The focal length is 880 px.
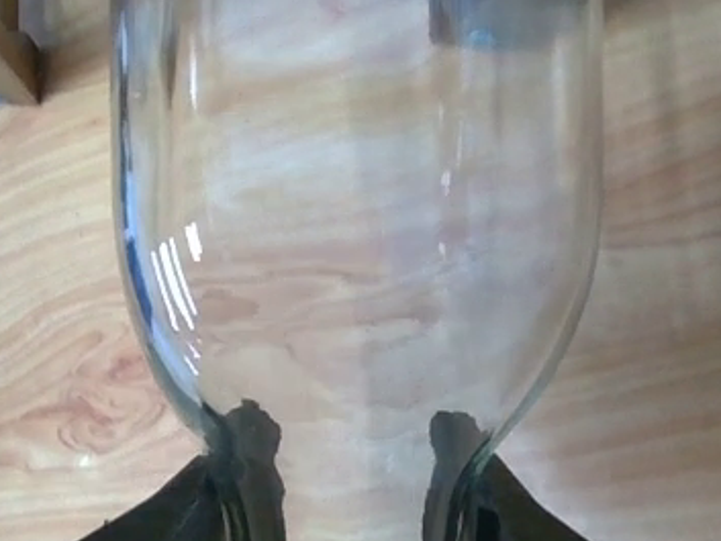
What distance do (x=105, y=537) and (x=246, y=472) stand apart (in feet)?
0.062

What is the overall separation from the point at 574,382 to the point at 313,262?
0.085 metres

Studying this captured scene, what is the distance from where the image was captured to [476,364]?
11.2cm

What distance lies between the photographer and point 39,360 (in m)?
0.266

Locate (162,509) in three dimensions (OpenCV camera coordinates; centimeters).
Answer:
(-2.4, 2.9, 10.4)

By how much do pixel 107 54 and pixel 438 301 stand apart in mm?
170

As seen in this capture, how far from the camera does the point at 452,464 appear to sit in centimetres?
11.0

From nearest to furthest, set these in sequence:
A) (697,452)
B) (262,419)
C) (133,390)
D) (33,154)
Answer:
1. (262,419)
2. (697,452)
3. (133,390)
4. (33,154)

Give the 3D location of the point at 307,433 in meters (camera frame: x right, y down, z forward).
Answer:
(-0.006, 0.020, 0.106)

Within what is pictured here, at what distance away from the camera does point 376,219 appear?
0.358ft

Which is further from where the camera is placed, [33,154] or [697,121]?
[33,154]

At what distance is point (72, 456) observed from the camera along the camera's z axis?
25.9 centimetres

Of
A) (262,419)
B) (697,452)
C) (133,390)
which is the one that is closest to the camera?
(262,419)

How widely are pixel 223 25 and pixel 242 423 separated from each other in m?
0.049

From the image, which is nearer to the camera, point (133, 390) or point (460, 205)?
point (460, 205)

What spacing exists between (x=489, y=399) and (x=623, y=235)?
0.226 feet

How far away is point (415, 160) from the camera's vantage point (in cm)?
11.0

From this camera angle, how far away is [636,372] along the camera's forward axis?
0.547 feet

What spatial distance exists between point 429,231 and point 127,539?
0.051 meters

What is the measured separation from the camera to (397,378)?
10.8 centimetres

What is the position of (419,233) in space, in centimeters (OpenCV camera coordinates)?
(0.8, -0.4, 11.0)

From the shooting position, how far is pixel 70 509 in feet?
0.851

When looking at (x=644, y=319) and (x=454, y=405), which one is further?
(x=644, y=319)
